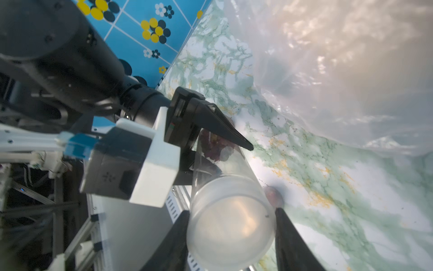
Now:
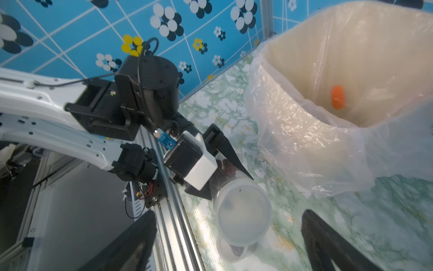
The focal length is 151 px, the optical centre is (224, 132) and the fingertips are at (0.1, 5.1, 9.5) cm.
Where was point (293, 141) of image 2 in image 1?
[316, 55]
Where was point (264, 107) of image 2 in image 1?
[248, 8]
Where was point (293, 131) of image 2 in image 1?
[313, 31]
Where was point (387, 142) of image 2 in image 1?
out of view
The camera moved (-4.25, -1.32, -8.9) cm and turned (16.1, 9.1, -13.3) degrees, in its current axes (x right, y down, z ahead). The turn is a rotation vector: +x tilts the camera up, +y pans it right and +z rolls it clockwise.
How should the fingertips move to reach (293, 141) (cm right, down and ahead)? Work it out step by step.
Same point in image 1: (316, 55)
Lens distortion: small, but non-square pixels can throw off triangulation
Depth ~ 18.3 cm
Right of the camera = (x - centre x) * depth / focal length = (293 - 224) * 18.3 / 151 = 8.4 cm
Down from the camera = (y - centre y) * depth / focal length = (141 - 132) * 18.3 / 151 = 1.1 cm
Offset = (right, down, depth) - fingertips = (8.4, 1.1, 18.3) - (0.1, 5.1, 9.5) = (8.3, -4.0, 8.8) cm
Between the fingers? no
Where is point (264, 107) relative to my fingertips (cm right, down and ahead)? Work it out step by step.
Same point in image 1: (248, 8)
Lens distortion: small
Corrected for the turn = (248, 8) rotated by (-16.1, -9.1, 13.3) degrees = (241, 73)
Shift in y = 73 - 107 = -34 px
Pixels from centre = 73 - 132 = -59 px
Depth = (focal length * move down - pixels from centre * move ahead) / shift = (151 * (-1.32) - (-59) * (-8.9)) / (-34) = (-199.32 - 525.1) / (-34) = -724.42 / (-34) = 21.3 cm
Right of the camera ~ 5.5 cm
Down from the camera ~ -3.3 cm
Offset = (right, down, depth) - fingertips = (5.5, -3.3, 21.3) - (0.1, 5.1, 9.5) = (5.4, -8.4, 11.8) cm
Between the fingers? no
